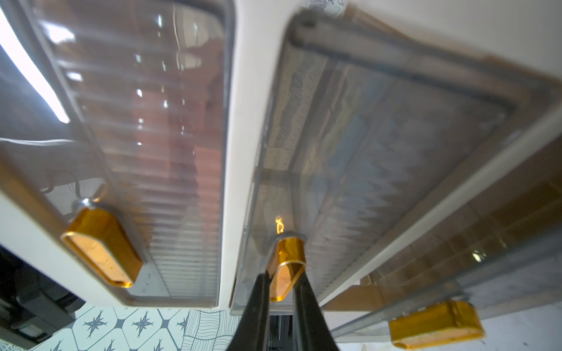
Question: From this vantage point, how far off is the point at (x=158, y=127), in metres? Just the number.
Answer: 0.055

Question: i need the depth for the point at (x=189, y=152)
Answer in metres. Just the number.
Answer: 0.060

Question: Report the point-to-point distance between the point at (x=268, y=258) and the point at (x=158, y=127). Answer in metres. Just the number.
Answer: 0.095

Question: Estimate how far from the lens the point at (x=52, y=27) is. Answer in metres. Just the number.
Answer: 0.043

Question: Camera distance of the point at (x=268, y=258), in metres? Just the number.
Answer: 0.122

